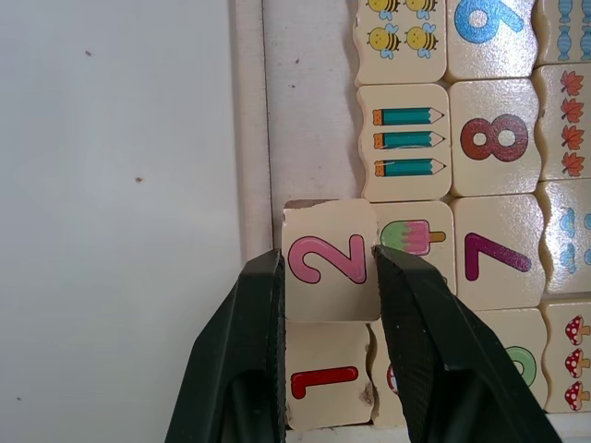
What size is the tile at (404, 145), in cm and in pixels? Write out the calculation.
Real span ≈ 3.5 cm
Edges: (402, 85), (406, 200)
Apparent span = sqrt((406 - 402)^2 + (200 - 85)^2) = 115 px
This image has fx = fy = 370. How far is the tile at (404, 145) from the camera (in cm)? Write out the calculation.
Distance from the camera = focal length * real span / apparent span = 370 * 3.5 / 115 = 11.3 cm
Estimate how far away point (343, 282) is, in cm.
9.5
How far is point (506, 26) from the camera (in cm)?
10.9
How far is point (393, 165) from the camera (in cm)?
11.1
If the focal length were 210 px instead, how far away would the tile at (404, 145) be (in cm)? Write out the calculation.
Distance from the camera = focal length * real span / apparent span = 210 * 3.5 / 115 = 6.4 cm
